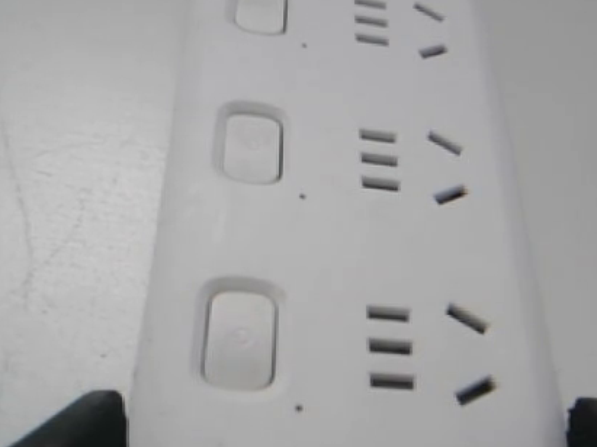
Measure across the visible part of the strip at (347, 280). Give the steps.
Actual span ≈ 5.9 cm
Edge pixels: (151, 280), (532, 280)
Span in pixels = 532 - 151 = 381 px
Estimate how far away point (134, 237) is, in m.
0.145
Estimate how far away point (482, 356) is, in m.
0.104
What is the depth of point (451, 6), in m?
0.149
